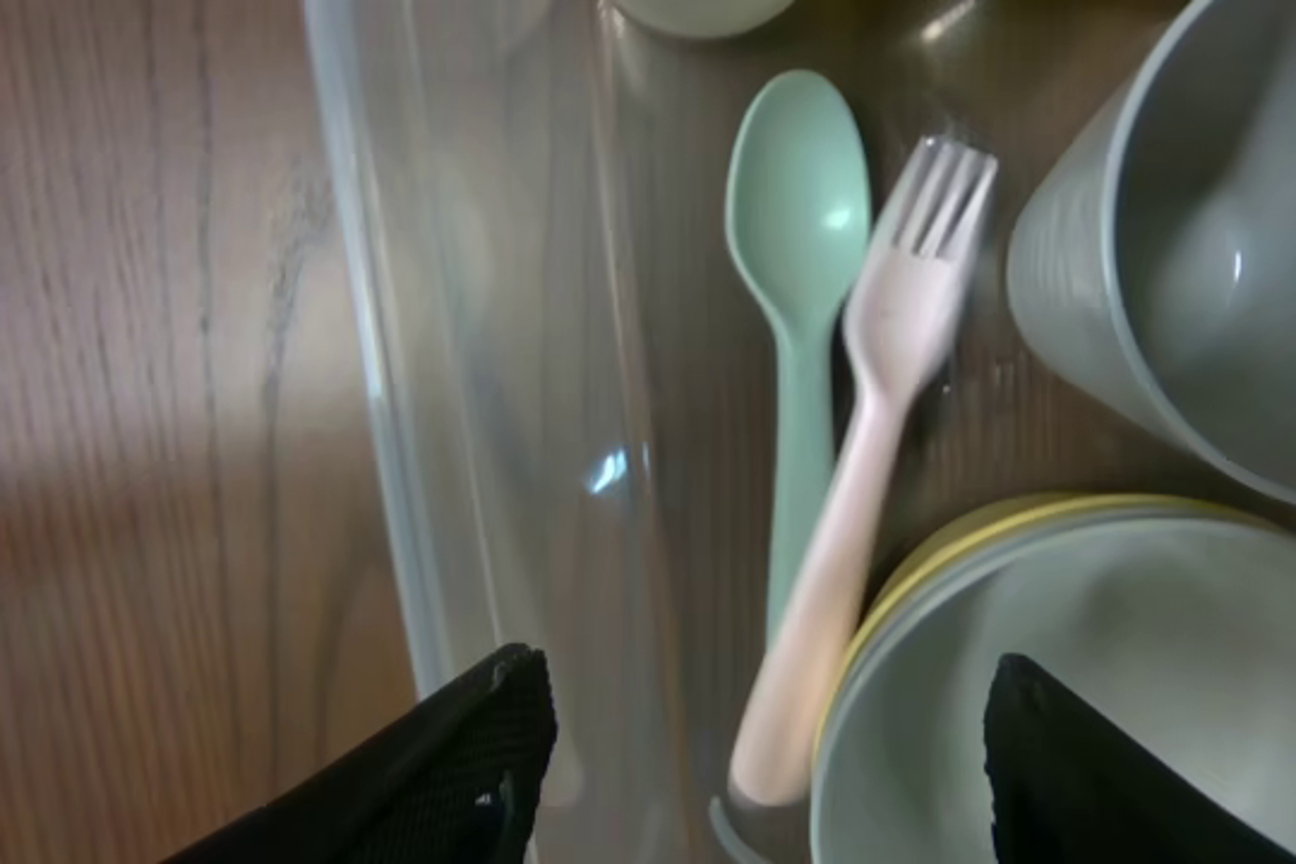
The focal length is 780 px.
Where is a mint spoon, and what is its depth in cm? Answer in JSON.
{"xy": [800, 200], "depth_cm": 18.2}
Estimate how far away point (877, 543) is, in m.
0.200
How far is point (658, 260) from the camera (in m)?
0.191
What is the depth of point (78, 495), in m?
0.209
